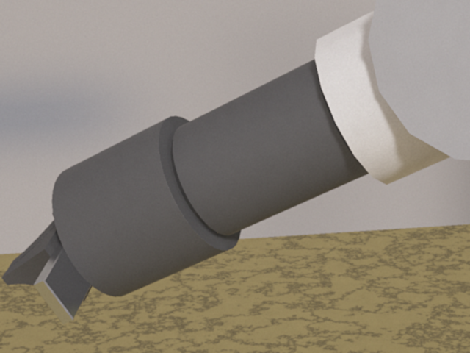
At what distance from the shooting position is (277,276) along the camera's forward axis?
13.251ft

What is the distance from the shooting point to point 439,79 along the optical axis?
1.244 ft

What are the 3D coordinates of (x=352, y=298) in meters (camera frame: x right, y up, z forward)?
(0.400, -0.417, 3.735)

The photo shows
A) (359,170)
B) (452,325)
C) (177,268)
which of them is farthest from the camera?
(452,325)

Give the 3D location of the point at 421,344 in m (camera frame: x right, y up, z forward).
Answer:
(0.557, -0.502, 3.270)

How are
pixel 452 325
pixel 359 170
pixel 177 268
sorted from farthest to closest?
pixel 452 325 > pixel 177 268 > pixel 359 170

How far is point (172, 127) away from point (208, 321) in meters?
3.136

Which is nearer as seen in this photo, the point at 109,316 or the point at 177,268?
the point at 177,268

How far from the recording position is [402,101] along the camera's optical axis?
0.387m

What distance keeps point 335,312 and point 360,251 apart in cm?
76.6

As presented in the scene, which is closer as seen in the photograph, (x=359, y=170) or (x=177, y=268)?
(x=359, y=170)

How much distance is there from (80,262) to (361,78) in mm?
144

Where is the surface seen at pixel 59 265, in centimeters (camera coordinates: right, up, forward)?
(-7.2, -3.7, 45.0)

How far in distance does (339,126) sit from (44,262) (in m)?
0.147

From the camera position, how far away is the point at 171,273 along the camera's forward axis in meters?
0.467

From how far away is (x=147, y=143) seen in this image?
1.469ft

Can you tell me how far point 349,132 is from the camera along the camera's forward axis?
0.405 metres

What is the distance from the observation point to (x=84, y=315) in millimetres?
3657

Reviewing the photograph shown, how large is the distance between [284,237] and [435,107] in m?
4.239

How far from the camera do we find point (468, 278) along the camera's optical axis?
12.877ft

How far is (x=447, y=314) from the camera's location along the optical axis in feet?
11.606

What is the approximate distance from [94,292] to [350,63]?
11.767 ft
